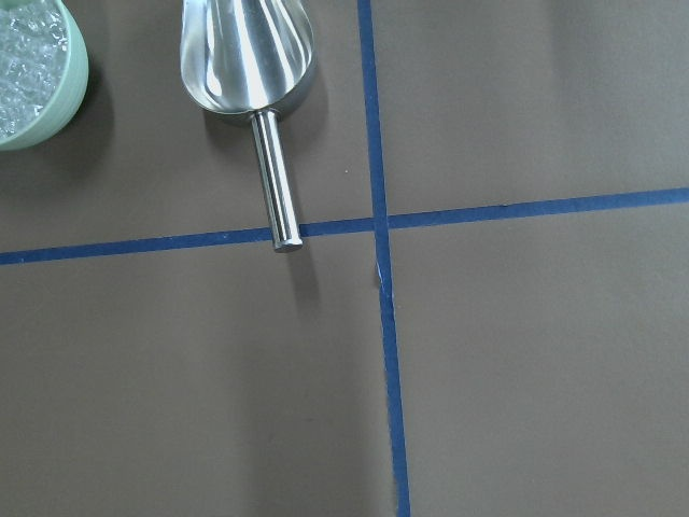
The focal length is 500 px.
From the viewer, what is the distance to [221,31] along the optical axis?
14.17 inches

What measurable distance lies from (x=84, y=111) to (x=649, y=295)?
444mm

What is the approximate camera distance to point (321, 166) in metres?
0.37

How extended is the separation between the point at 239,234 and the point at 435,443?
207 mm

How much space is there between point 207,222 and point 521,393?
260 mm

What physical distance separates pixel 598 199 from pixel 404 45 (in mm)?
179

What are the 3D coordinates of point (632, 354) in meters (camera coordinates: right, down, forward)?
(0.194, 0.066, 0.337)

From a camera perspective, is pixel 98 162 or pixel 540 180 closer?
pixel 540 180

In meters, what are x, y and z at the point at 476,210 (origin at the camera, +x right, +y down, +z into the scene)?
(0.093, -0.033, 0.356)

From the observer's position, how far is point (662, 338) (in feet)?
1.10

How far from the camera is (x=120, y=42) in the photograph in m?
0.40

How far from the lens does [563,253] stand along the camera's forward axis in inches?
13.66

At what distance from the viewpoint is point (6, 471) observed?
38.5 cm

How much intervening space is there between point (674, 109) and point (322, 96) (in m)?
0.25

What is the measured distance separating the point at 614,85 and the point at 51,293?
0.45 metres

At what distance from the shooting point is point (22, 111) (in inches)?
14.38

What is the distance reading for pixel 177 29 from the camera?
0.39 meters

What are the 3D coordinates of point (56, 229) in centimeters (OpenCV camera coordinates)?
(-23.0, -2.1, 39.4)

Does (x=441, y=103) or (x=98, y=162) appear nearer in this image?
(x=441, y=103)

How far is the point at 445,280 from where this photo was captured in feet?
1.17

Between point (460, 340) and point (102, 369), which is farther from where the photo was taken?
point (102, 369)
